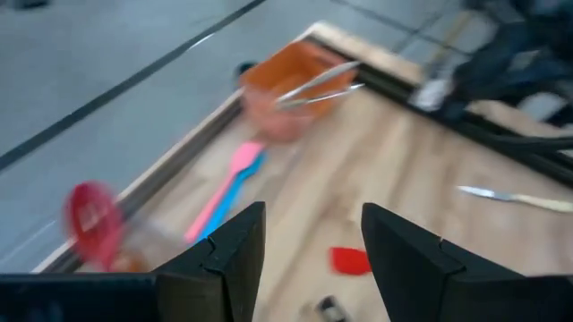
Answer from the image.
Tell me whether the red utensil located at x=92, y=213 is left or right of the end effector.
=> I'm going with left.
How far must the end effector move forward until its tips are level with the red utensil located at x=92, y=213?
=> It's 10.0 in.
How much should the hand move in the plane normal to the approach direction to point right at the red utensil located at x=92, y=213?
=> Move 11.2 in left and 5.8 in down.
